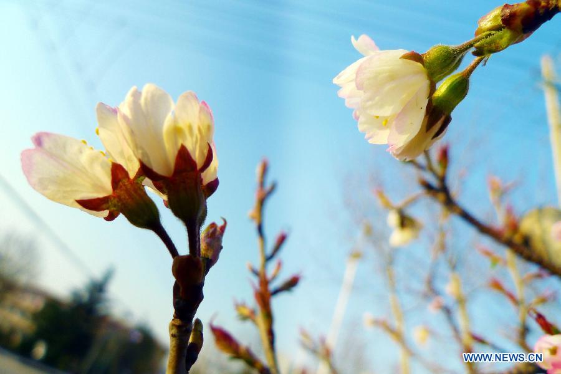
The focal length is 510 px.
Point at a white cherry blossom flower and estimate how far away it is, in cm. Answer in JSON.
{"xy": [389, 98], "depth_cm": 8.0}
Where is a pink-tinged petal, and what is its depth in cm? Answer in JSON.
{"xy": [67, 170], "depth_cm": 7.1}
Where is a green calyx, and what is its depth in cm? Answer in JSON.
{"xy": [136, 204], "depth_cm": 6.9}
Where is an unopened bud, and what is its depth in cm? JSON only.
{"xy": [212, 242], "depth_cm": 6.7}
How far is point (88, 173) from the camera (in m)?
0.073
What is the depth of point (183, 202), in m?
0.067
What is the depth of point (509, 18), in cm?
6.8
